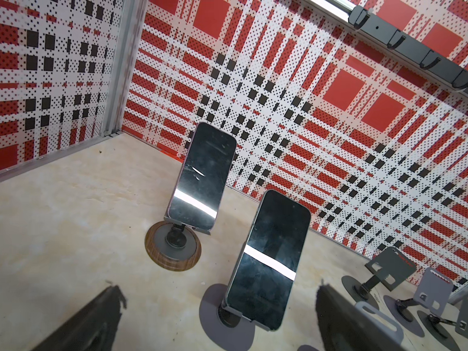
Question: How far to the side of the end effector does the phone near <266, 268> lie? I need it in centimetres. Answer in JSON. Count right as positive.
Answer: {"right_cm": 6.0}

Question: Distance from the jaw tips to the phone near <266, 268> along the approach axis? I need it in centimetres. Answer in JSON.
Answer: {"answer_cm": 11.6}

